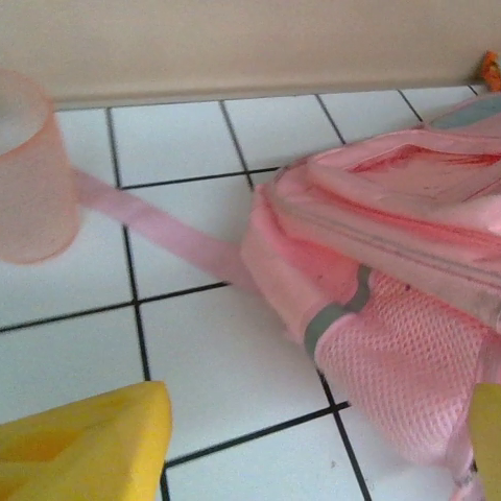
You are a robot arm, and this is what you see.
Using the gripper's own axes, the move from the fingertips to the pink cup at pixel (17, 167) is sixteen centimetres left, two centimetres up and fourteen centimetres forward.
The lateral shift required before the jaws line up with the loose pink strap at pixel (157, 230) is eleven centimetres left.
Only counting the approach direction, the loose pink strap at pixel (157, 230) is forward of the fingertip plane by twenty centimetres.
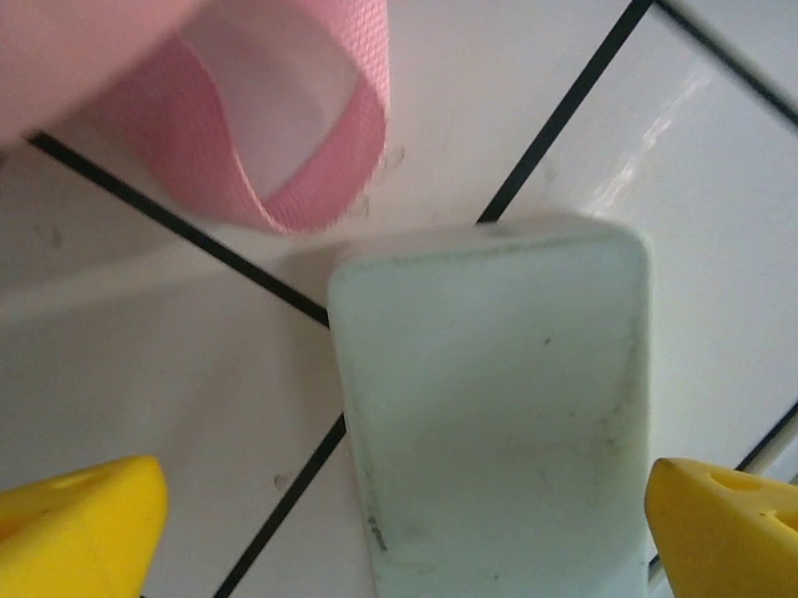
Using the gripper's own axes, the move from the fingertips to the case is two centimetres right, one centimetre up and one centimetre forward.
